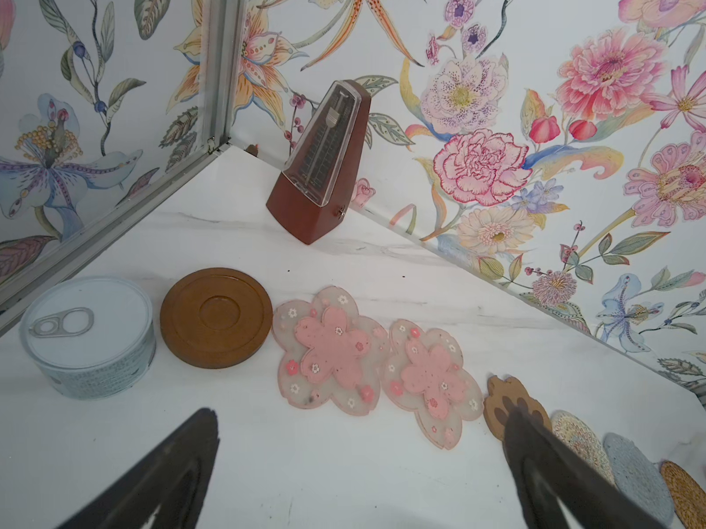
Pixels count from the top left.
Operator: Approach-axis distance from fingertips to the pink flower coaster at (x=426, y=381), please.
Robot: About 217 millimeters
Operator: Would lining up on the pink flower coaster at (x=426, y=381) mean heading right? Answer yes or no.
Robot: Yes
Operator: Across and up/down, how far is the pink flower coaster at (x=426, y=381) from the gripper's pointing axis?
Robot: Right 87 millimeters, down 221 millimeters
